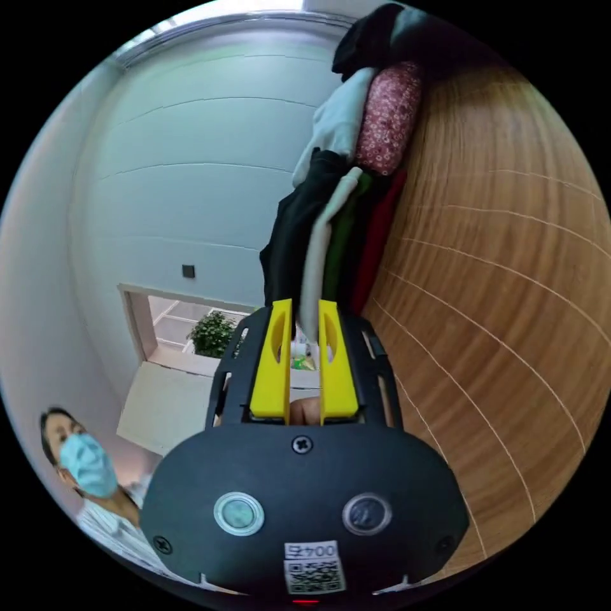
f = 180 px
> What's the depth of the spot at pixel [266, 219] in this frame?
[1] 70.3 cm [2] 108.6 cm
2
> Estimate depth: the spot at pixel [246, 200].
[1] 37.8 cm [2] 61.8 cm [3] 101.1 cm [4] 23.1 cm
3
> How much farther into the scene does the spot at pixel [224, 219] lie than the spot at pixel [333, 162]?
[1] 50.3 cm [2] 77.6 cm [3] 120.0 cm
2
